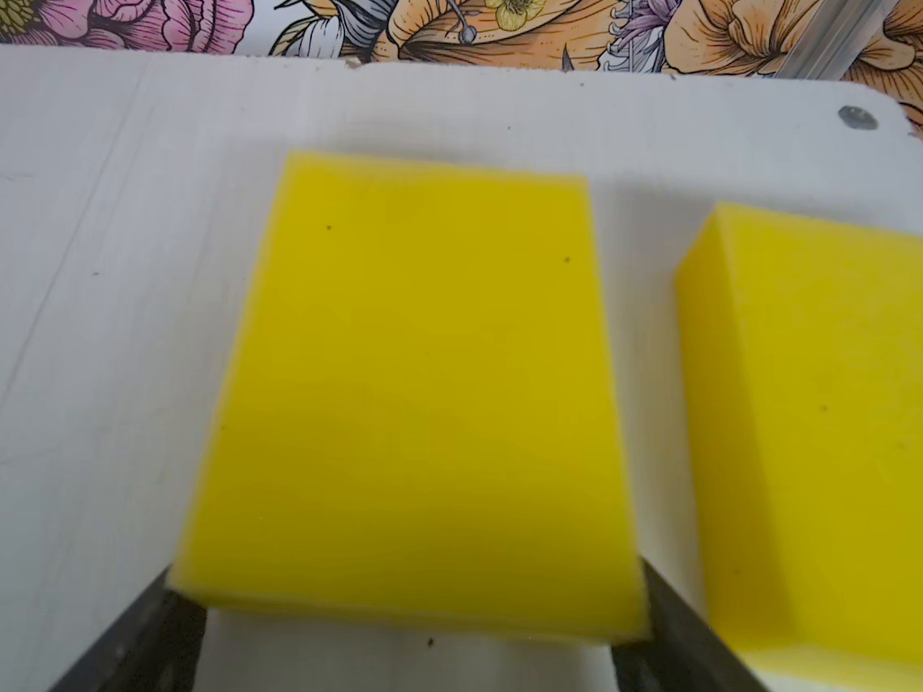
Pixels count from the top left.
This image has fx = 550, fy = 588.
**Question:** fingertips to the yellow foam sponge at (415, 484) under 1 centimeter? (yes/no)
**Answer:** No.

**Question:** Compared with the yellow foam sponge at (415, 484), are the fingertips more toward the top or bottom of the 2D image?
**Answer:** Bottom.

